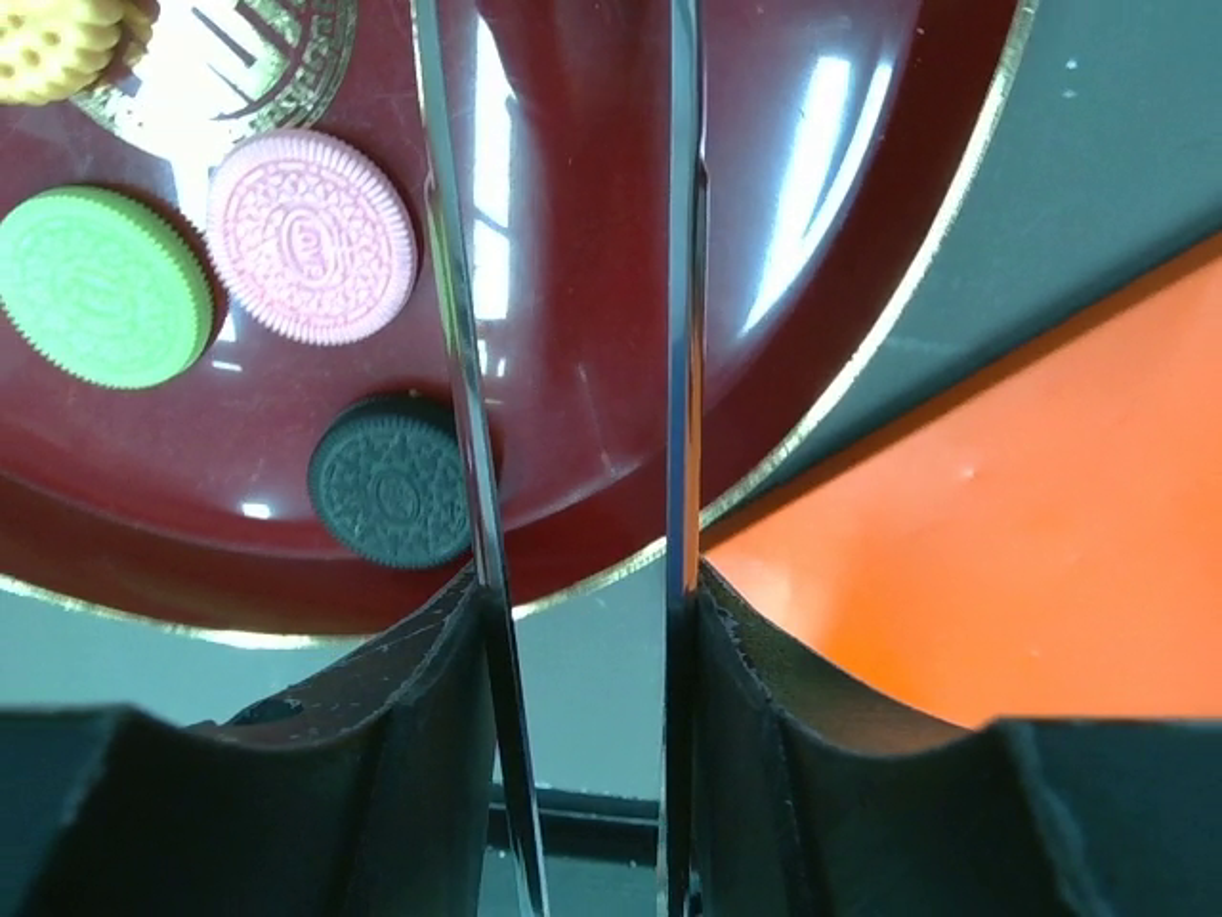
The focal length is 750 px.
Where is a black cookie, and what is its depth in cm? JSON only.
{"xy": [388, 482], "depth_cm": 18.1}
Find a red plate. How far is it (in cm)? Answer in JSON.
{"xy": [821, 230], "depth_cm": 15.8}
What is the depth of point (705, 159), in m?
0.152
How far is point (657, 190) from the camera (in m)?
0.156
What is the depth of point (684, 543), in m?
0.139
